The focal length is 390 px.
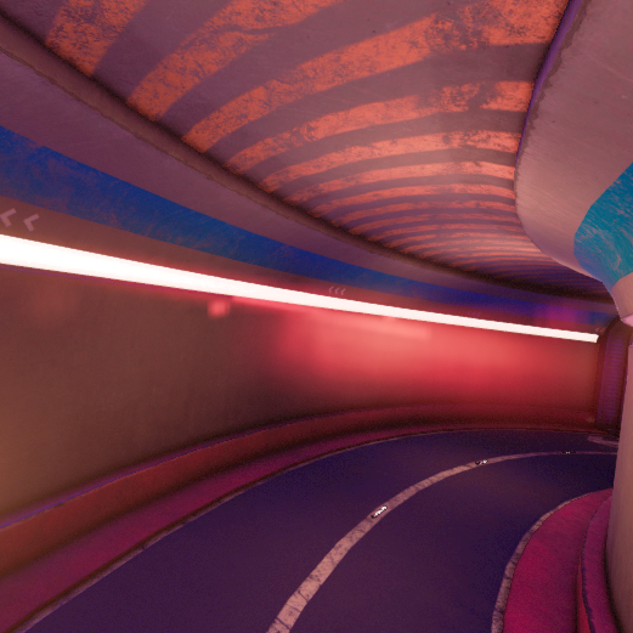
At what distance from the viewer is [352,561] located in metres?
12.2

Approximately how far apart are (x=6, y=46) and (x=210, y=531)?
522 inches

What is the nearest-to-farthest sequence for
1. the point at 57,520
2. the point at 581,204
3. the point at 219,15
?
the point at 219,15 < the point at 581,204 < the point at 57,520

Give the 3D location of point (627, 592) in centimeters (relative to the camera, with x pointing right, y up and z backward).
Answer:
(676, -599, -850)

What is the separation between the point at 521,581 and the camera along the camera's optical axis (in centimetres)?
1204

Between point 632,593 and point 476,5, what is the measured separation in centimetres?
1132

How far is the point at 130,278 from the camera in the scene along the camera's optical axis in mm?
13348

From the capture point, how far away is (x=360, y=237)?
1958 centimetres

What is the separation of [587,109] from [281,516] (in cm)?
1443

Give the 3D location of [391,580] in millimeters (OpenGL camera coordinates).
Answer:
(2225, -7784, -11569)

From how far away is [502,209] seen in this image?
520 inches

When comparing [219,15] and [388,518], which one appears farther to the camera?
[388,518]

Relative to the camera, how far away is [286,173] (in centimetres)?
1247

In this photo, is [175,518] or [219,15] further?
[175,518]

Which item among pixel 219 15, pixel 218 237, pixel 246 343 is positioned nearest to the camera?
pixel 219 15

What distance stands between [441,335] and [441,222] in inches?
607

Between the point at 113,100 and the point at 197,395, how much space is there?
11409mm

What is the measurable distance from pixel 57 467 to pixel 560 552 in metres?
16.9

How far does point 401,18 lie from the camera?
5.58m

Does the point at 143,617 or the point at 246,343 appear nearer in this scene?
the point at 143,617

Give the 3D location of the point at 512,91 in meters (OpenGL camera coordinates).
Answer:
(3.26, 3.75, -6.44)

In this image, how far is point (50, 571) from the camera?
33.1 ft

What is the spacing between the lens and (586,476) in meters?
22.4
